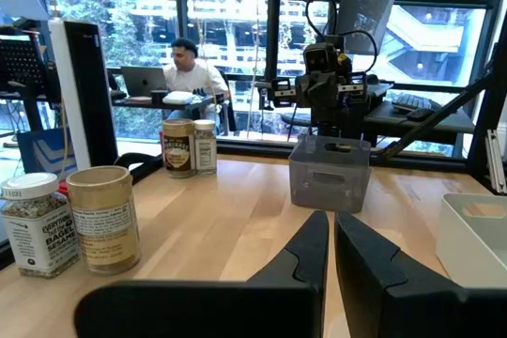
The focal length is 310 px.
If the gripper shifted slightly left, as seen from its camera, would its distance to the tan cylinder @ (x=104, y=218) become larger or smaller? Answer: smaller
Would the test x < width / 2 evaluate to true for the tan cylinder @ (x=104, y=218)? Answer: yes
